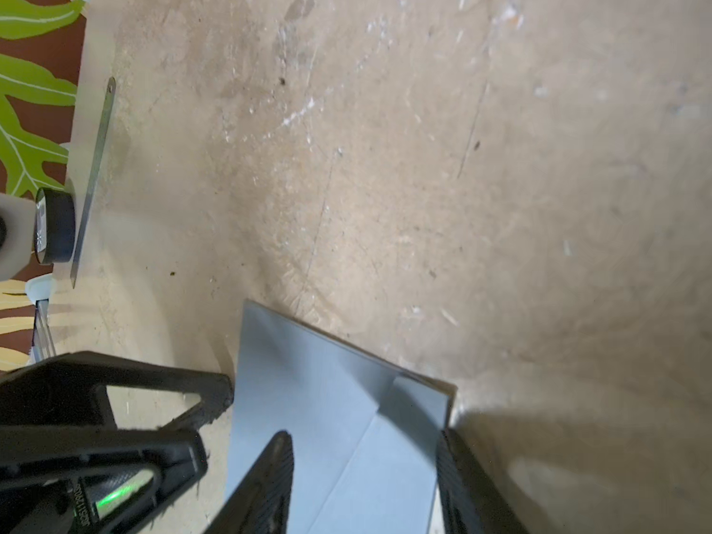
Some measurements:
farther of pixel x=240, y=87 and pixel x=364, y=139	Pixel x=240, y=87.
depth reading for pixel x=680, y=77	0.066 meters.
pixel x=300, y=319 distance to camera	0.138 meters.
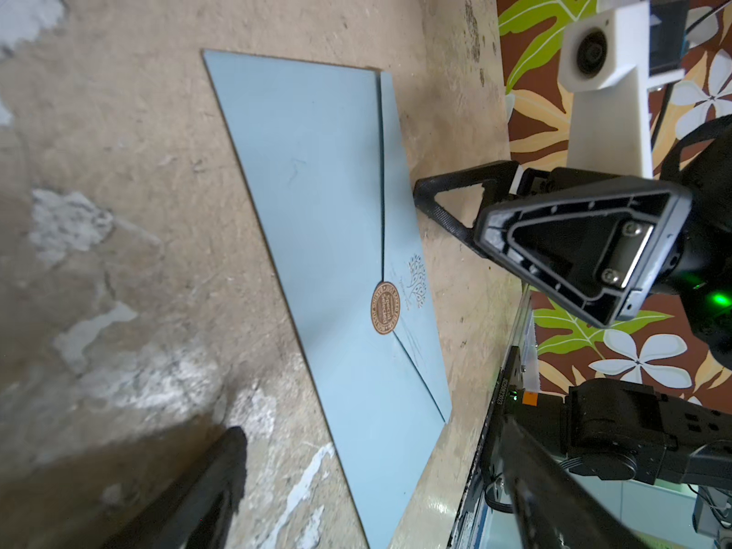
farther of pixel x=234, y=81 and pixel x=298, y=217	Pixel x=298, y=217.
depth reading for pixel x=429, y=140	0.227 meters.
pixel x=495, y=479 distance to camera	0.315 meters.
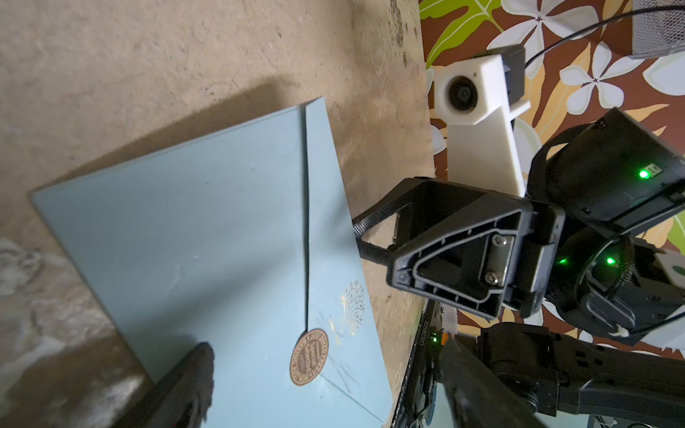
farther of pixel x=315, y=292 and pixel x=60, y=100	Pixel x=315, y=292.
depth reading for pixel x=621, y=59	0.432 meters.
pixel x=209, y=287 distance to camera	0.101 meters.
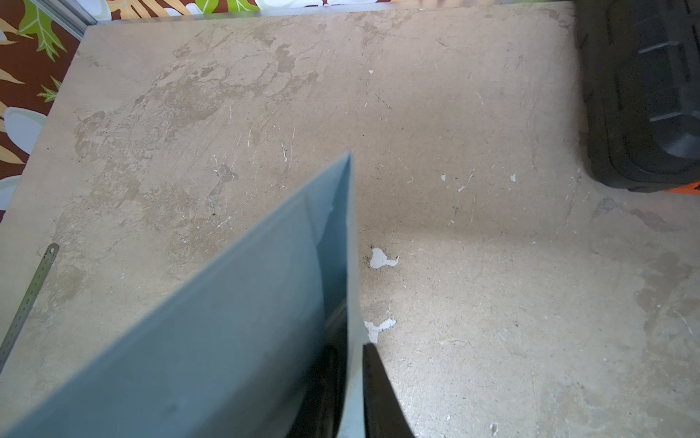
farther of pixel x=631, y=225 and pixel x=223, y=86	Pixel x=223, y=86.
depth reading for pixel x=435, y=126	0.294 meters.
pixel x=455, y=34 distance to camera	0.321 meters.
